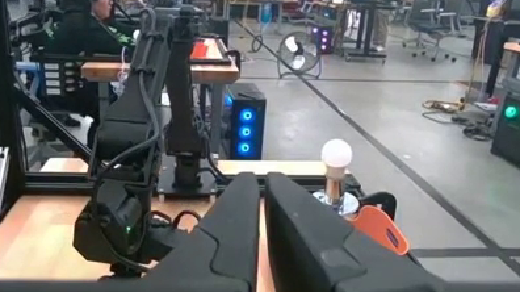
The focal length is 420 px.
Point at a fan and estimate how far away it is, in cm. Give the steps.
Location: (297, 48)
Edges: (299, 32), (299, 75)
Size in pixels = 75 - 32 = 43 px
Actual size ≈ 56.0 cm
Depth = focal length * actual size / size in pixels = 420 * 56.0 / 43 = 547.0 cm
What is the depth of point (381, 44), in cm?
575.8
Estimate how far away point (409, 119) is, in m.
4.366
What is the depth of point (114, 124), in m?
0.512
